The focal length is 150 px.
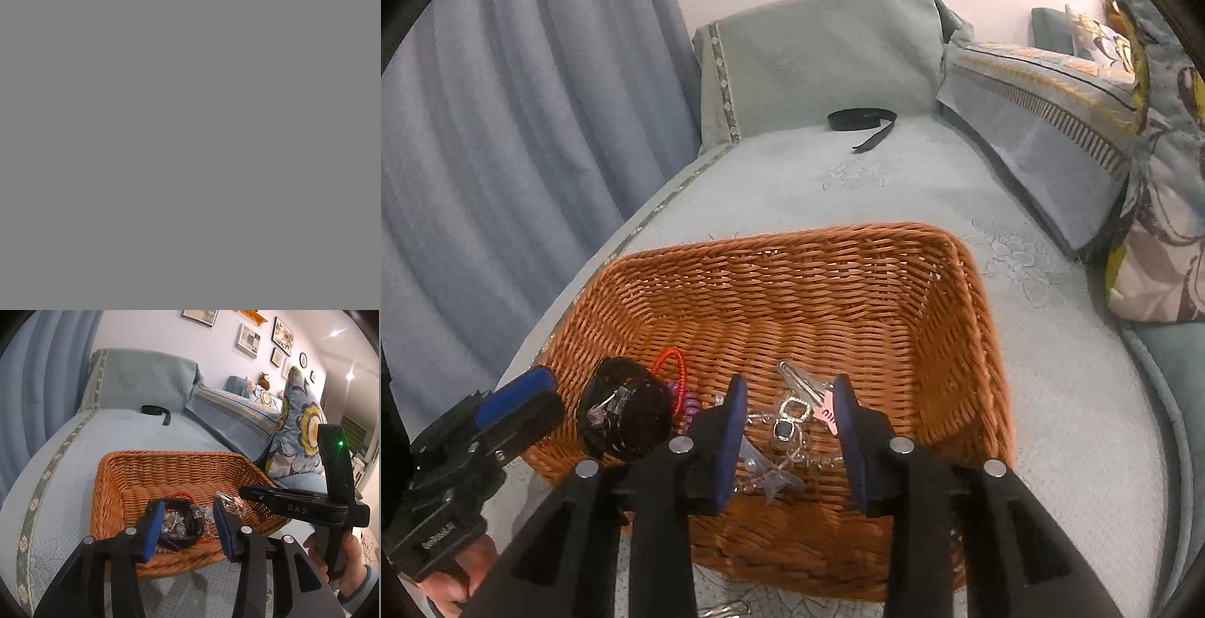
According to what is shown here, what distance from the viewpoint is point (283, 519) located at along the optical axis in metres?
0.172

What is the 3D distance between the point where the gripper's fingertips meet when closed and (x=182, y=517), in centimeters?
4.1

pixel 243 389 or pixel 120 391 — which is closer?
pixel 120 391

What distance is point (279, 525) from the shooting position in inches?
6.42

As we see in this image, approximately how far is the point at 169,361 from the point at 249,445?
0.820 m

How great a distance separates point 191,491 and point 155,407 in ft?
2.547

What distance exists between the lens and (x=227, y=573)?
150 mm

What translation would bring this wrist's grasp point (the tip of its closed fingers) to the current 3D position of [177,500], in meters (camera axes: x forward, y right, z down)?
(0.044, -0.014, 0.007)

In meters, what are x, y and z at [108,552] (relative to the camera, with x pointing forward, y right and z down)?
(0.062, -0.045, 0.048)

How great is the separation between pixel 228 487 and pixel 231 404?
51.4 centimetres

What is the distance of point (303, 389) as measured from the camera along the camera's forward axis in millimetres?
298

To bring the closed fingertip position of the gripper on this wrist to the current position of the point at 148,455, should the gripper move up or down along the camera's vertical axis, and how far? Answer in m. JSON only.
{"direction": "up", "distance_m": 0.054}

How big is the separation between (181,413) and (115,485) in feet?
2.918

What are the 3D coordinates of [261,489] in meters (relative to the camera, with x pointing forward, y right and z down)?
(0.165, 0.091, 0.028)

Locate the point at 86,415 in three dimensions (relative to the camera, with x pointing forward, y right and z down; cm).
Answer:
(60.6, -55.7, -27.6)

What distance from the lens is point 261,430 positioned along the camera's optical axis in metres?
0.489

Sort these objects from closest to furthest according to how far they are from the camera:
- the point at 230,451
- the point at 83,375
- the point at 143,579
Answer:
1. the point at 143,579
2. the point at 230,451
3. the point at 83,375

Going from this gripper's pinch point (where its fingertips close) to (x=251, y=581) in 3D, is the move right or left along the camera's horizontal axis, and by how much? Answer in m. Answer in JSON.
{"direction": "right", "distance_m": 0.026}

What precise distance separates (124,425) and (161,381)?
0.539 m

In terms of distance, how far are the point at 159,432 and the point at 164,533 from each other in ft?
1.474

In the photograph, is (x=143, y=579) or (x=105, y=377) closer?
(x=143, y=579)

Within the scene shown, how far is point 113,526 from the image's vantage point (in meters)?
0.136

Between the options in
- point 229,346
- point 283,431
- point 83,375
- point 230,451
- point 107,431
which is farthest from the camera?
point 229,346

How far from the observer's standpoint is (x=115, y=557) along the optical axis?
0.054 m

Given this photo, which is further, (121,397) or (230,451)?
(121,397)

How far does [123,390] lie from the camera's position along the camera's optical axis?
78.6cm

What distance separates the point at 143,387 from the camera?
2.726 ft
